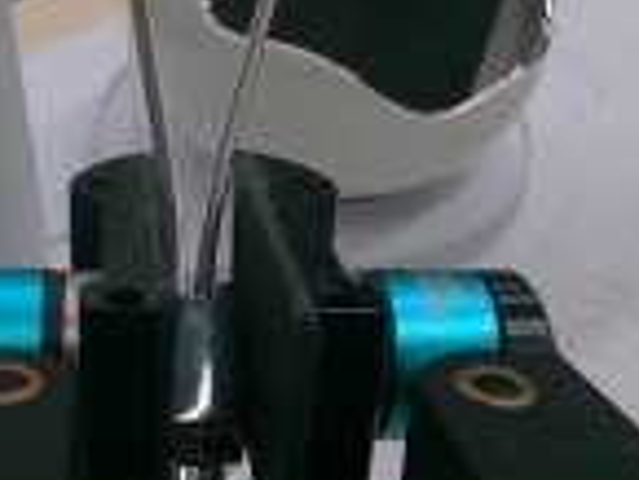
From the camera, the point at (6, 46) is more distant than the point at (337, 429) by 0.15m.
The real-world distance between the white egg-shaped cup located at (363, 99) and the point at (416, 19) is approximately 0.06m.
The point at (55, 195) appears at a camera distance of 0.37m.
